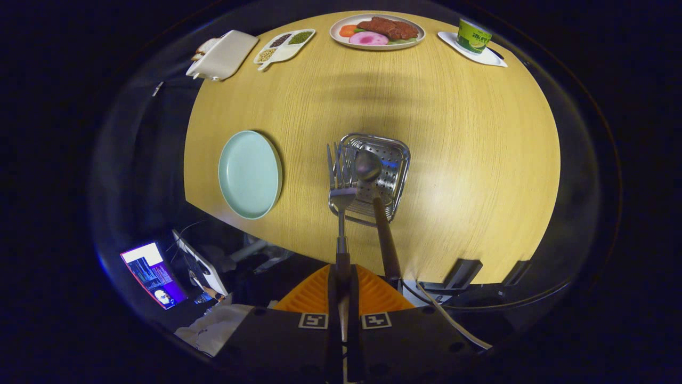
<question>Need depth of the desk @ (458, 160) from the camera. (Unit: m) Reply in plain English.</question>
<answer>It's roughly 0.221 m from the lens.</answer>
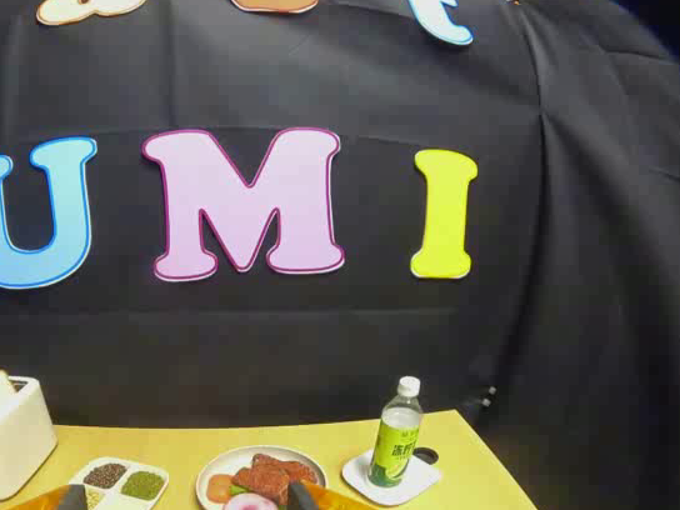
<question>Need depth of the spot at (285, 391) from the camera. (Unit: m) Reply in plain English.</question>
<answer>It's roughly 0.783 m from the lens.</answer>
